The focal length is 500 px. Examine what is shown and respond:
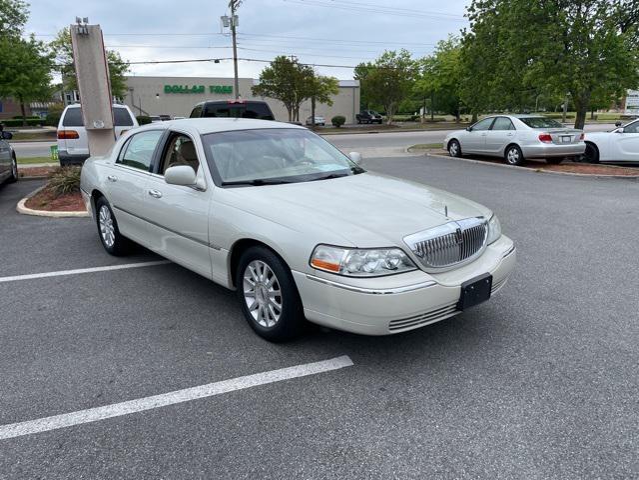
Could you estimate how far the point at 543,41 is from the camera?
1557cm

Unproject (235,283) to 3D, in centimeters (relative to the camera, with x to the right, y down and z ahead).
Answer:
(-68, 35, 398)

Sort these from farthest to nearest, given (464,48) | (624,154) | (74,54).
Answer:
1. (464,48)
2. (624,154)
3. (74,54)

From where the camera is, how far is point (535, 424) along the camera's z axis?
2.74 m

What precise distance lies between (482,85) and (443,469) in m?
19.0

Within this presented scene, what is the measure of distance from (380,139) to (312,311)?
27.6 metres

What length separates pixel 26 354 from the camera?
3572mm

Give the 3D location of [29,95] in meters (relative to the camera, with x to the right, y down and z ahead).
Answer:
(-20.53, -10.21, 35.09)

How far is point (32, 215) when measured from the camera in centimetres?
819

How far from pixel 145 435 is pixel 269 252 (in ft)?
4.49

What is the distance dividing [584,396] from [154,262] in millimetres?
4468

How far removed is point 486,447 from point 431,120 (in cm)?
6368

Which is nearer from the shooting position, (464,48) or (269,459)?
(269,459)

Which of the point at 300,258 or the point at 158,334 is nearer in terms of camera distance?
the point at 300,258

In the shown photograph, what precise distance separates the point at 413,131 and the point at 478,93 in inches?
833

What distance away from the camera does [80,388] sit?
3141 millimetres

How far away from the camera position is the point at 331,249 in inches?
122

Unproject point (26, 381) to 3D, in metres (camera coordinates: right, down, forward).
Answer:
(-1.90, 0.92, 3.22)

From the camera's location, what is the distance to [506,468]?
2.41 metres

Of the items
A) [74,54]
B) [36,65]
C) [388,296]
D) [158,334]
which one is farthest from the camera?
[36,65]

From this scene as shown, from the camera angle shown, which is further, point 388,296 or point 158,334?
point 158,334

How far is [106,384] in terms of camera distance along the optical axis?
318 centimetres

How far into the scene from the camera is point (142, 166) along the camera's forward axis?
4.99m
